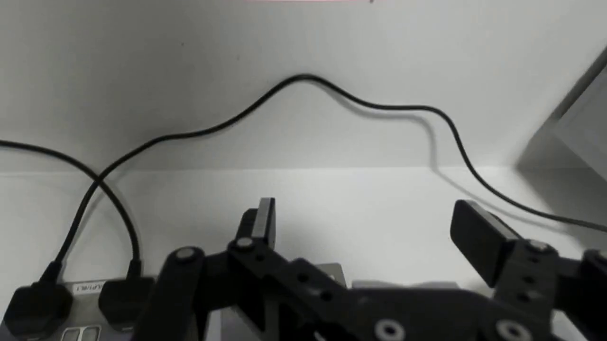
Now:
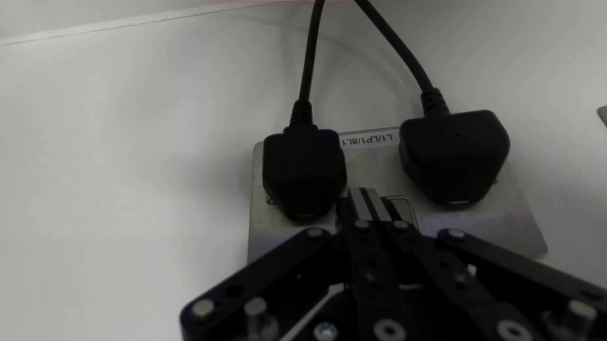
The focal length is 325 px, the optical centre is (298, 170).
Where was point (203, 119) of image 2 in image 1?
out of view
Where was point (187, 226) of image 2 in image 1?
out of view
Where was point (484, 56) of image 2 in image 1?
[185, 234]
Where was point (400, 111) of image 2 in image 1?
[123, 267]
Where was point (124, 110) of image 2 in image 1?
out of view
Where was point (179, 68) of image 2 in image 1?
out of view
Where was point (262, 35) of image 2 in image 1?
[57, 200]
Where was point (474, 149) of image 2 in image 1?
[129, 303]
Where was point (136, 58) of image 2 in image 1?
out of view
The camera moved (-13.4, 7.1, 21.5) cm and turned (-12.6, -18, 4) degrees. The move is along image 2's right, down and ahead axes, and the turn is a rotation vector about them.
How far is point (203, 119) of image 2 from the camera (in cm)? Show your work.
Match in image 1: out of view, so can't triangulate
Depth by eye ≈ 23.6 cm
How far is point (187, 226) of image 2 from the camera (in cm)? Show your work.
Match in image 1: out of view, so can't triangulate
Depth by eye ≈ 19.1 cm
